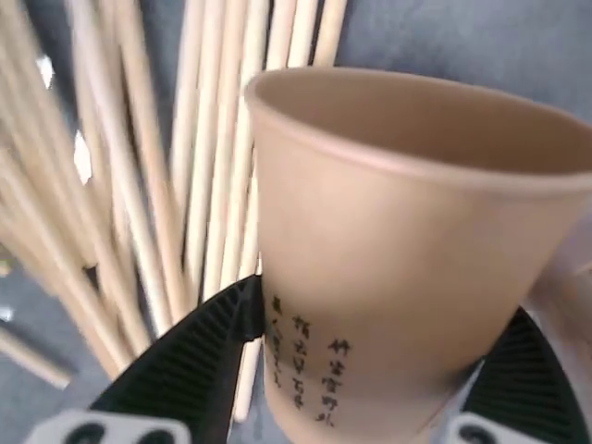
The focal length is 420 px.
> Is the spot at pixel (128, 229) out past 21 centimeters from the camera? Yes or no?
No.
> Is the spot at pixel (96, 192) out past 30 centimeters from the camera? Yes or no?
No.
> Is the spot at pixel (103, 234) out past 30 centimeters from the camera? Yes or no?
No.
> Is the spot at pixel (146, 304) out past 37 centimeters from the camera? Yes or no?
No.
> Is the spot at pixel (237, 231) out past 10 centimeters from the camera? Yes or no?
Yes.
